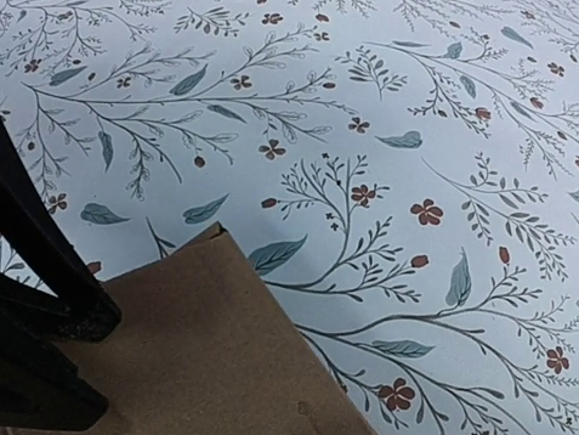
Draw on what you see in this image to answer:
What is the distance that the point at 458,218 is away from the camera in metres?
0.21

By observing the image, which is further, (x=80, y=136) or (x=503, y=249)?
(x=80, y=136)

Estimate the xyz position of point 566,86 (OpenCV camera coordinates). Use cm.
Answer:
(22.0, -10.6, 26.8)

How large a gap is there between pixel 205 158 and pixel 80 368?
152mm

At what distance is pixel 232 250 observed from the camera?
0.14 metres

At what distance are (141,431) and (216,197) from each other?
0.14m

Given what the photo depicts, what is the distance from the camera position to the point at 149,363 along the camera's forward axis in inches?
4.26

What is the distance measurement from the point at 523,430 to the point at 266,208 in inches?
6.76

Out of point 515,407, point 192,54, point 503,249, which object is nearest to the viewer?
point 515,407

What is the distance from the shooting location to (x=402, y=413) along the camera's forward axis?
163 mm

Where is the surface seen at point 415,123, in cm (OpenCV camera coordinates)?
(7.8, -5.8, 24.4)

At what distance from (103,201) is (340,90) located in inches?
6.35

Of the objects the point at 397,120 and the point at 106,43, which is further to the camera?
the point at 106,43

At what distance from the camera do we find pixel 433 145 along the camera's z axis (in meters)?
0.24

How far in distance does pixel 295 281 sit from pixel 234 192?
2.36 inches

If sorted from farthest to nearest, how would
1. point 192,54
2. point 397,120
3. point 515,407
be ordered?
point 192,54
point 397,120
point 515,407

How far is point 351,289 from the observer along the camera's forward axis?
0.633 ft

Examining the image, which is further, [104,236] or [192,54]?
[192,54]

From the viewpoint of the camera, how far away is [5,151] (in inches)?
3.21

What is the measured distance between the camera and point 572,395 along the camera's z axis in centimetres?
16.1

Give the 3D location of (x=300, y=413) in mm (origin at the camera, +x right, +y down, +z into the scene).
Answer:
(3, 54, 105)

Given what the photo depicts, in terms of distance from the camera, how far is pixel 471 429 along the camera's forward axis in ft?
0.52

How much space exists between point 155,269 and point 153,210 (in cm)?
9.7
